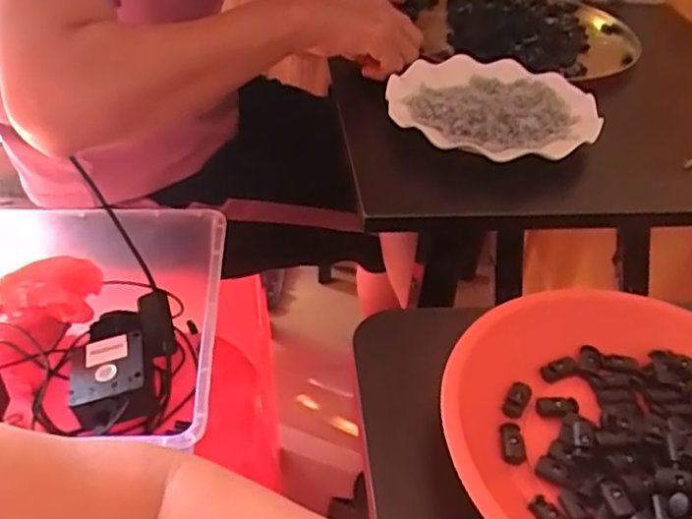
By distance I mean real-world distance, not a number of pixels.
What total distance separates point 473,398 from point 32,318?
0.512 meters

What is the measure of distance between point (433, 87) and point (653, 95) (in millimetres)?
246

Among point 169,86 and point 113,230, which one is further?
point 113,230

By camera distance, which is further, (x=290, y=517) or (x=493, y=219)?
(x=493, y=219)

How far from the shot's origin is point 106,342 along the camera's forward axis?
0.660 meters

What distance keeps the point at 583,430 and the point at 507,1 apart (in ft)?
1.833

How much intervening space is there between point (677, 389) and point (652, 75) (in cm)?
48.6

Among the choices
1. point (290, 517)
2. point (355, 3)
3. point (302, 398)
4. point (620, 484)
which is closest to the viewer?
point (290, 517)

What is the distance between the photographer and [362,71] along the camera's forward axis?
2.071ft

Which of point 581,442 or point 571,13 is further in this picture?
point 571,13

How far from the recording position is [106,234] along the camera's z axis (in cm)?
72.6

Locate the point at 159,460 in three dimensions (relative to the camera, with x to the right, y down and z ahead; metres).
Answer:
(-0.076, 0.082, 0.267)

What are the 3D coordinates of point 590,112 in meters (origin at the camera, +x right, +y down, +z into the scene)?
(0.215, -0.130, 0.579)

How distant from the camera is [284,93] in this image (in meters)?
0.906

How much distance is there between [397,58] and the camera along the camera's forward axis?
62.2 cm

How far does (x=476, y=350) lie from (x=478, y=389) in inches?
0.87

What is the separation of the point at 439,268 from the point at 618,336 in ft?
0.580

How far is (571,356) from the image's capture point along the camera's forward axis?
0.377 metres

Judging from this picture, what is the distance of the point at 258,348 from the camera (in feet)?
3.572

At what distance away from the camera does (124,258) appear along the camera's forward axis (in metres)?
0.752

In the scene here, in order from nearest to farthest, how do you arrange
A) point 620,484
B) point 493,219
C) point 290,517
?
point 290,517 → point 620,484 → point 493,219

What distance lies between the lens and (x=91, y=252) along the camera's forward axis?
0.745 m

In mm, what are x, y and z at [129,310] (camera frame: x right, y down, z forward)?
(-240, 56, 728)
